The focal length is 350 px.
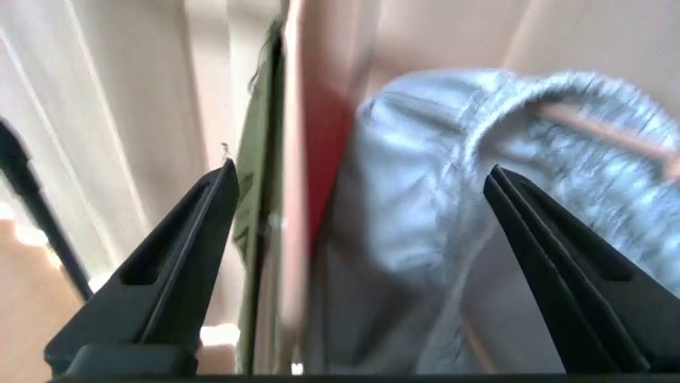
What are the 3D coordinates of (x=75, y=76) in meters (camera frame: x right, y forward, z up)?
(-0.352, 0.457, 0.156)

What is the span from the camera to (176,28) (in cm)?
38.4

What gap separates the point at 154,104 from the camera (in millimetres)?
474

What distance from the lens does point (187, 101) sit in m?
0.455

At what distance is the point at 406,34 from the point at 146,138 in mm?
422

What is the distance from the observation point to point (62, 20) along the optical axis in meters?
0.395

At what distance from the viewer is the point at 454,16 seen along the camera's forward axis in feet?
0.858

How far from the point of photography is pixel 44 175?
692 millimetres

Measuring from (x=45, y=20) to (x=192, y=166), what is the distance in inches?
9.64

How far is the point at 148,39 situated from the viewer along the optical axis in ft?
1.341

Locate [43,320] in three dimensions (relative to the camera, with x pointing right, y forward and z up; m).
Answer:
(-0.861, 0.993, -0.371)

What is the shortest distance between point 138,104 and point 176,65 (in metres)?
0.102

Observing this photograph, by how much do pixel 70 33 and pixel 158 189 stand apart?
26.9 centimetres

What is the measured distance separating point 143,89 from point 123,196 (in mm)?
259

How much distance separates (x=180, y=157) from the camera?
538 millimetres

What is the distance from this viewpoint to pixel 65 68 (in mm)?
452

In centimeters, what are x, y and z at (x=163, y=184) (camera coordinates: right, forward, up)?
(-30.3, 59.4, 1.4)

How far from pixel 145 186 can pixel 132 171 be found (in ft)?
0.124
